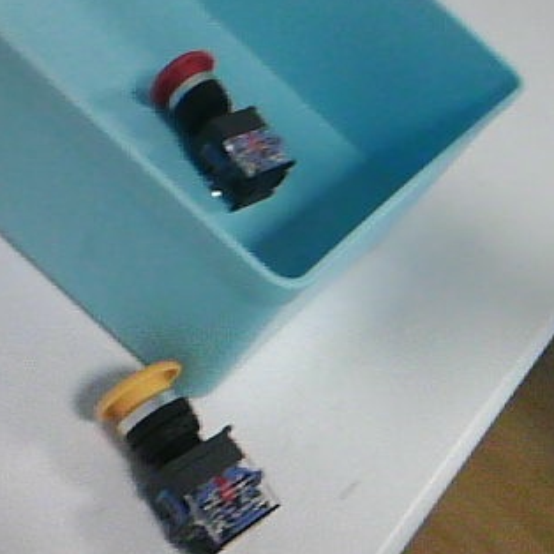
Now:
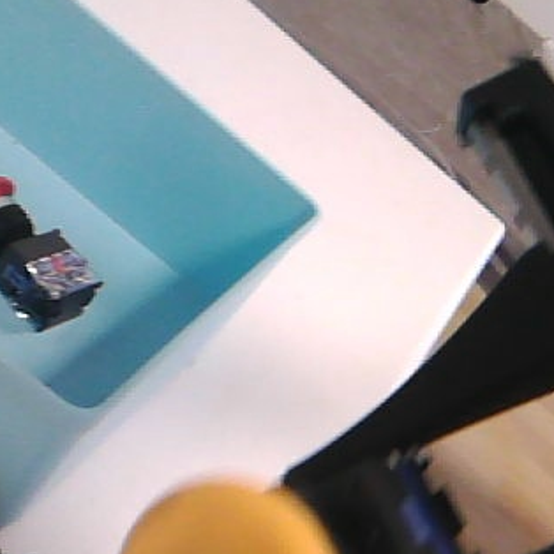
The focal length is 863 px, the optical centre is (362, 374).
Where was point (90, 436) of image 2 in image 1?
[287, 314]
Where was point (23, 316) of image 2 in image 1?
[218, 195]
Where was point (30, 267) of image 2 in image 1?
[228, 144]
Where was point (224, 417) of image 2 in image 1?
[408, 306]
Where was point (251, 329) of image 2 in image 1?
[437, 216]
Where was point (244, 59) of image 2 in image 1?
out of view
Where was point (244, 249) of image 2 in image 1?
[436, 130]
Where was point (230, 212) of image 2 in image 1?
[424, 89]
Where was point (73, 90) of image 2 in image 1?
out of view
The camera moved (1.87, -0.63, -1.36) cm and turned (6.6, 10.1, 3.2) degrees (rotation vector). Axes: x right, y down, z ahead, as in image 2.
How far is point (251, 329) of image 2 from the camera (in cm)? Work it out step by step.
Same point in image 1: (437, 216)
Lens distortion: small
Corrected for the turn = (437, 216) rotated by (-6.6, -10.1, -3.2) degrees = (278, 318)
Shift in x = 278 - 251 = 27 px
Pixels from centre = 278 - 362 = -84 px
Depth = (focal length * move right - pixels from centre * move ahead) / shift = (863 * 1.87 - (-84) * (-1.36)) / 27 = (1613.81 - 114.24) / 27 = 1499.57 / 27 = 55.5 cm
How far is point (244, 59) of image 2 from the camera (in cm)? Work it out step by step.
Same point in image 1: out of view, so can't triangulate
Depth by eye ~ 79.2 cm
